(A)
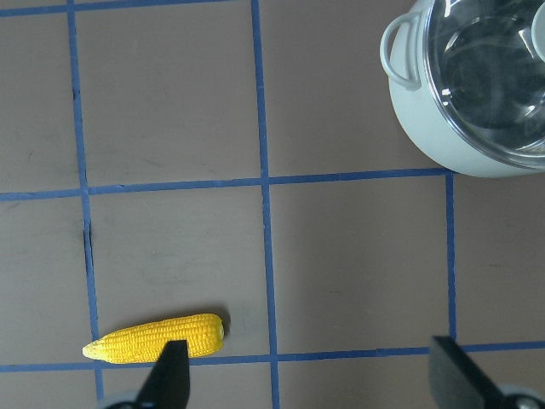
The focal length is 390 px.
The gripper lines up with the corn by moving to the left.
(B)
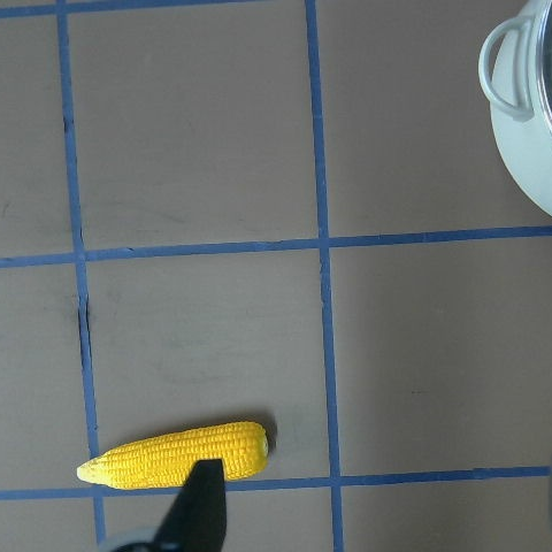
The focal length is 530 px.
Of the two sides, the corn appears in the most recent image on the left.
